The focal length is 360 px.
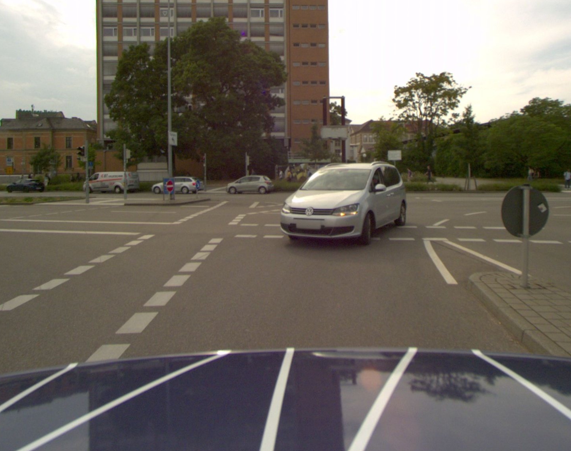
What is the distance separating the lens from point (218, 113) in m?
37.8

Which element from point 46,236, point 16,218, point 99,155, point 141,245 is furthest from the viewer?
point 99,155

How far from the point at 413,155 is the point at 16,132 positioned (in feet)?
267

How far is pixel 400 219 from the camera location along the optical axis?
9.48 metres

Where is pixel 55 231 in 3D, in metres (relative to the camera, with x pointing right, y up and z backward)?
(-6.63, -0.12, -10.69)

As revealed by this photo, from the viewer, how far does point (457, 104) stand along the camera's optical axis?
5084 cm

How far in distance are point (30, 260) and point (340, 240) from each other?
6.08 meters

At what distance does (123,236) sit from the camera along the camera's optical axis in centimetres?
963

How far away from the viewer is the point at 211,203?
66.0 feet

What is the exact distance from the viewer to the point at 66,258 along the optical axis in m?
7.38

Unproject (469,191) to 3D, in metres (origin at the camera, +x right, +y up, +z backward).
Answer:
(13.98, 2.61, -27.28)

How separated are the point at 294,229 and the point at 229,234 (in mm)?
3320

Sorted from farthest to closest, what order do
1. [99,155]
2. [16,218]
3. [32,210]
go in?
[99,155], [32,210], [16,218]

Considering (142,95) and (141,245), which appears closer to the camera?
(141,245)

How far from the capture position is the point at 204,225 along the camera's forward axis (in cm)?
1129

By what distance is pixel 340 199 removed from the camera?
7424mm

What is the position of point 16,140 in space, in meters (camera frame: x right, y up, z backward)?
(-57.75, 18.45, -76.54)

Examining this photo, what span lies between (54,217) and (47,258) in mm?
8319

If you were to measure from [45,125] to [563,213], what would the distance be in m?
90.5

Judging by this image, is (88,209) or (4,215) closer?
(4,215)

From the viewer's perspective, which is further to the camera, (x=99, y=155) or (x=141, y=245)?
(x=99, y=155)

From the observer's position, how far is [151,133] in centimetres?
4000

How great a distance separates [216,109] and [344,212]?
34.5m
